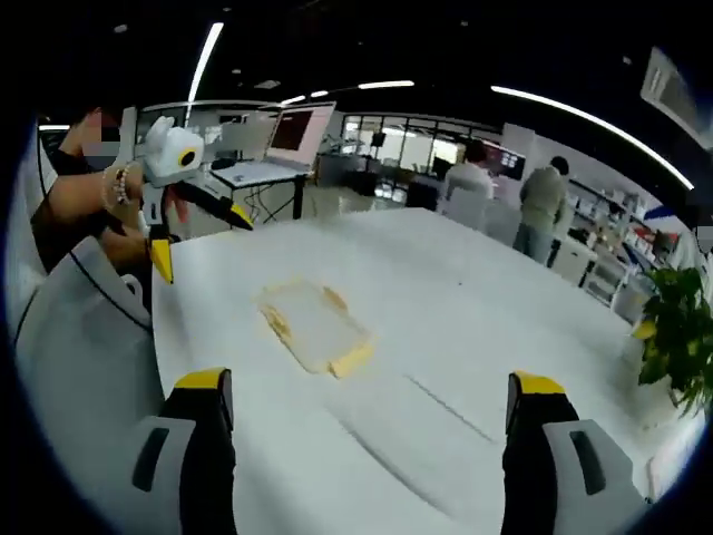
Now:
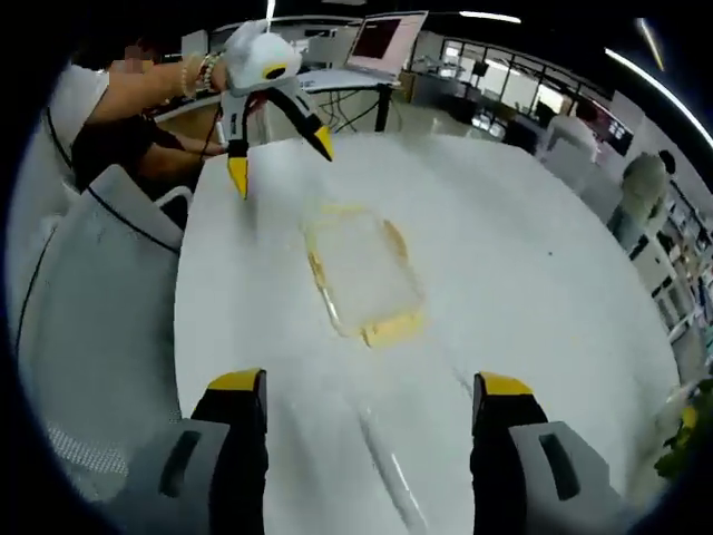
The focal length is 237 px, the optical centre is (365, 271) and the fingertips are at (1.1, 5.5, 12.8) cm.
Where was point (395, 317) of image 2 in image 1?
[350, 352]
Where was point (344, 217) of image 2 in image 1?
[289, 289]
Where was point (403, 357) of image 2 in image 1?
[367, 379]
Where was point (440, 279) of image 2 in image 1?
[377, 320]
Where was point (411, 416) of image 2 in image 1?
[389, 419]
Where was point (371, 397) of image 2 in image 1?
[351, 412]
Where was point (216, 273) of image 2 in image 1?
[192, 345]
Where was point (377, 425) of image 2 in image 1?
[363, 431]
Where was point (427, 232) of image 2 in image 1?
[357, 290]
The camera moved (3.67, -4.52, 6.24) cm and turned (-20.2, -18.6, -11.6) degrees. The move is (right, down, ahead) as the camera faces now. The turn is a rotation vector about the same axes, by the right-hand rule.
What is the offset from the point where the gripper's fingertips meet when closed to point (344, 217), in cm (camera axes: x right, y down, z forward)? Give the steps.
Same point in image 1: (289, 289)
Lens distortion: too large to triangulate
Estimated depth ~ 32.8 cm
Right of the camera = (x - centre x) * depth / focal length = (344 - 365) * 32.8 / 237 = -2.9 cm
Down from the camera = (y - centre y) * depth / focal length = (217 - 271) * 32.8 / 237 = -7.5 cm
Offset = (right, down, depth) - fingertips = (-2.9, -7.5, 32.8) - (1.1, 5.5, 12.8) = (-4.0, -13.0, 20.0) cm
Would the fingertips close on that exact spot? no
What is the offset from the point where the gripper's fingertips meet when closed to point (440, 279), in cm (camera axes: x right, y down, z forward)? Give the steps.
Same point in image 1: (377, 320)
Lens distortion: small
Without the rotation = (377, 320) rotated by (20.2, 18.6, 11.6) degrees = (456, 246)
Parallax in y = 246 - 279 = -33 px
Pixels from centre = 246 - 271 = -25 px
Depth = (focal length * move down - pixels from centre * move ahead) / parallax = (237 * (-4.52) - (-25) * 6.24) / (-33) = (-1071.24 - (-156)) / (-33) = -915.24 / (-33) = 27.7 cm
Right of the camera ~ 9.2 cm
Down from the camera ~ 1.0 cm
Offset = (right, down, depth) - fingertips = (9.2, 1.0, 27.7) - (1.1, 5.5, 12.8) = (8.1, -4.5, 14.9) cm
Would the fingertips close on that exact spot? no
